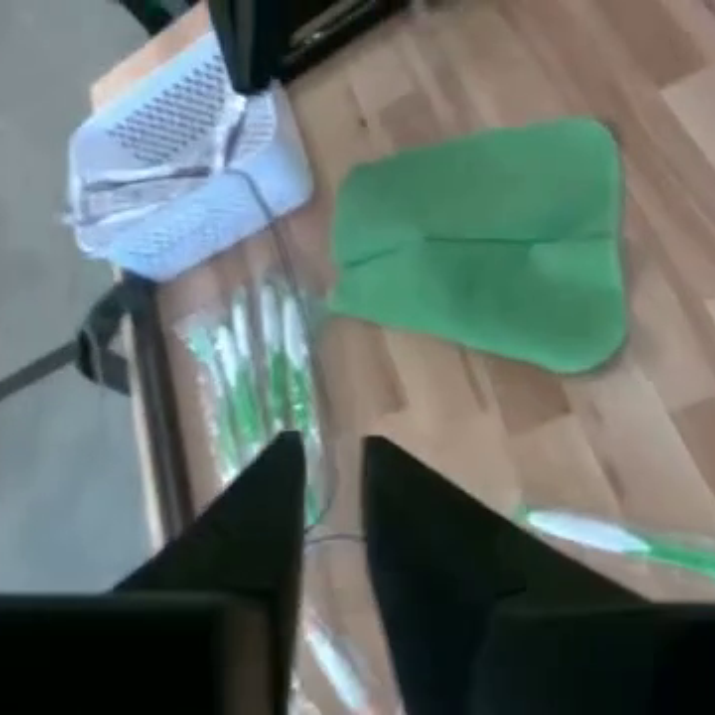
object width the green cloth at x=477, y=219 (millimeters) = 187
